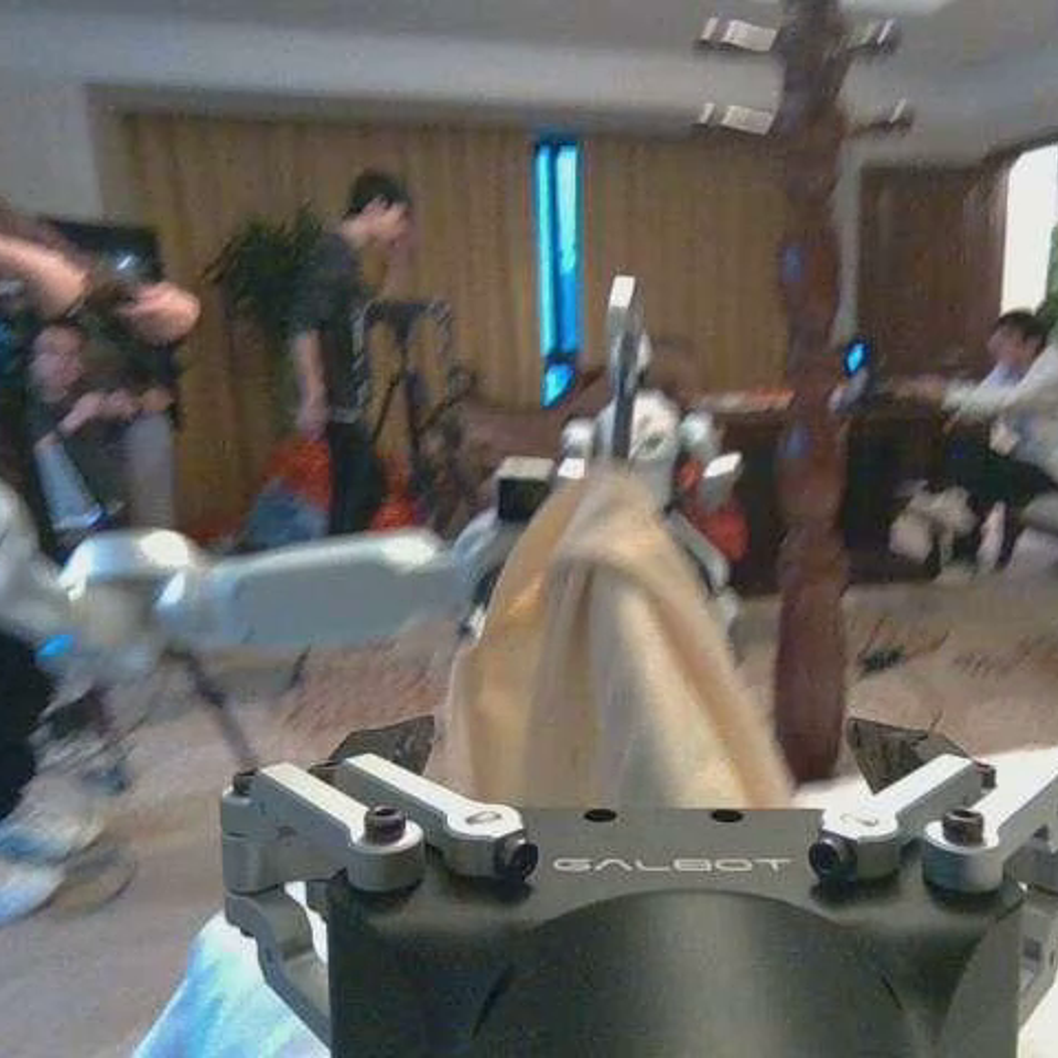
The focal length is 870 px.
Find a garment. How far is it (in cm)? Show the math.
Pixel: (1039, 408)
Edges: (999, 366), (1043, 468)
Size in the image = sqrt((1043 - 999)^2 + (468 - 366)^2) = 111 px
True size: about 48.8 cm
Distance = focal length * true size / size in the image = 870 * 48.8 / 111 = 382.5 cm
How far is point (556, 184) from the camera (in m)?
4.936
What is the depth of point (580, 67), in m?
4.263
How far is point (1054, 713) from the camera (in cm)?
256.7
